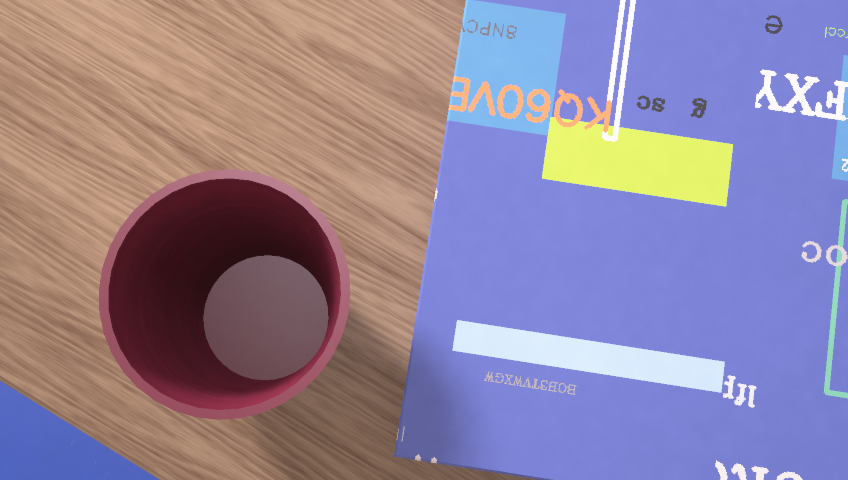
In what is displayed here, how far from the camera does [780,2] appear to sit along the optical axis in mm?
399

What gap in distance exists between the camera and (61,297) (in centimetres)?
43.6

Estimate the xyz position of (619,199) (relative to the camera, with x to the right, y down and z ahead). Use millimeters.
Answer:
(70, -15, 387)

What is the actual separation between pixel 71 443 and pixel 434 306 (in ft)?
3.595

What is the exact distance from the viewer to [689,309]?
38.1 cm

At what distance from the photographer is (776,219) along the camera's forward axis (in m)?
0.386

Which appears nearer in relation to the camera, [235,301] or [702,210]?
[702,210]

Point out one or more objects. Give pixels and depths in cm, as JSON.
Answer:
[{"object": "cup", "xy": [224, 294], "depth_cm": 43.2}]

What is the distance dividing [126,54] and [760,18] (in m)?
0.256

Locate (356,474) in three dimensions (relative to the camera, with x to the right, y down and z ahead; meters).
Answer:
(-0.027, 0.093, 0.425)

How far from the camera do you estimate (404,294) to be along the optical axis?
17.18 inches

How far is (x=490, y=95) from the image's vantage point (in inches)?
15.50

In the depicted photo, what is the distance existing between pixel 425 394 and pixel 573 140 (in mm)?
106

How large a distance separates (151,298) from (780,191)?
0.747 ft

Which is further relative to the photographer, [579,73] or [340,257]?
[579,73]

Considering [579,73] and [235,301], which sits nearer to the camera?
[579,73]

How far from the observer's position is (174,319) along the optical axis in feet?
1.307

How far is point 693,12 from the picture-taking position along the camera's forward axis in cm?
39.9
